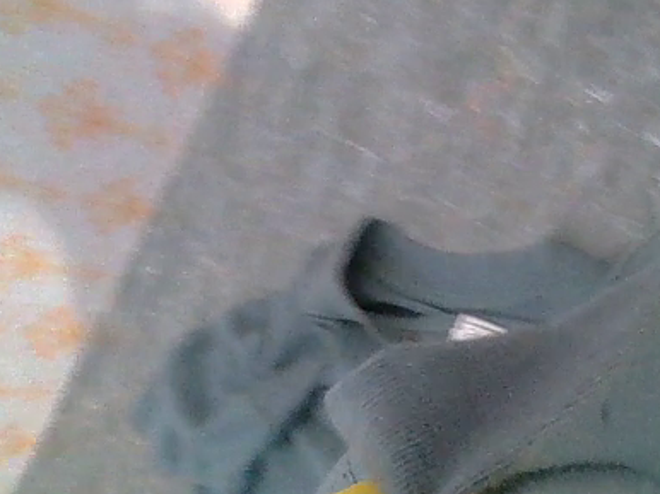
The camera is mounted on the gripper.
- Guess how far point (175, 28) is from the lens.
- From where the picture was taken, point (175, 28) is about 557 millimetres away.
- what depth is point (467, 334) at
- The distance from the camera to point (467, 334) is 365 millimetres.
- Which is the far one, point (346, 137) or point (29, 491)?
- Between point (346, 137) and point (29, 491), the more distant from the lens is point (29, 491).
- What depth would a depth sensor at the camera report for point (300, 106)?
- From the lens, point (300, 106) is about 509 millimetres away.
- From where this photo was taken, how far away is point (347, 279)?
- Point (347, 279) appears at a camera distance of 416 millimetres.
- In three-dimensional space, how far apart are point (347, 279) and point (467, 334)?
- The distance of point (347, 279) from point (467, 334) is about 87 millimetres.
